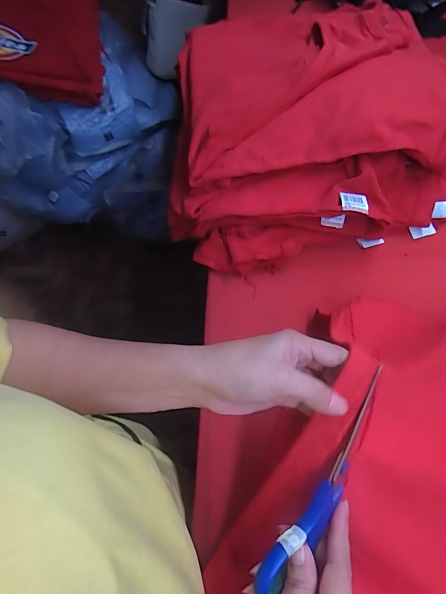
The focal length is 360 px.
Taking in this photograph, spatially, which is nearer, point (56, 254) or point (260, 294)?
point (260, 294)

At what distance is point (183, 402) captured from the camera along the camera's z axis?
11.37 inches

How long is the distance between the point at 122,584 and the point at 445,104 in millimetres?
532

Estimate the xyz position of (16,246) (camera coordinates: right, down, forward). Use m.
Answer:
(-0.873, -0.218, 1.560)

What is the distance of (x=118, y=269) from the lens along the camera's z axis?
1588 millimetres

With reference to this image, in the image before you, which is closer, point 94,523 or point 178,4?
point 94,523

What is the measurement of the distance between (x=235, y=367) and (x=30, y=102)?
1.112 meters

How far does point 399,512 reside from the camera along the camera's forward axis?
1.001 ft

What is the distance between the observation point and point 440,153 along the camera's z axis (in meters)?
0.413

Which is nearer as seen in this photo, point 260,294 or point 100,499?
point 100,499

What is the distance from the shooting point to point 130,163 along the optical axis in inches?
49.18

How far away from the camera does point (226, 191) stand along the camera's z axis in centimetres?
45.6

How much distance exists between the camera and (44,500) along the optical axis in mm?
191

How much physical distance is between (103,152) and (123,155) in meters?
0.070

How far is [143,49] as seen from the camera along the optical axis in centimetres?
113.3

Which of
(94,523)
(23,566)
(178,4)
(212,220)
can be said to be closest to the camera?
(23,566)

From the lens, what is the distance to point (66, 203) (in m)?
1.302

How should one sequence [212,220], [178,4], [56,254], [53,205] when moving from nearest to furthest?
1. [212,220]
2. [178,4]
3. [53,205]
4. [56,254]

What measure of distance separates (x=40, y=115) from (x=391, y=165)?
3.363 feet

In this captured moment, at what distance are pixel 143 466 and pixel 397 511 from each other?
21.5 centimetres

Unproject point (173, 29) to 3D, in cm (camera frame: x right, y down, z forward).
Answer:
(-15.5, -84.1, 108.0)

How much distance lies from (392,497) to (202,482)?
18.4 cm

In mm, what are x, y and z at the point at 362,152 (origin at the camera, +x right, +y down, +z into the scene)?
(160, -165, 390)
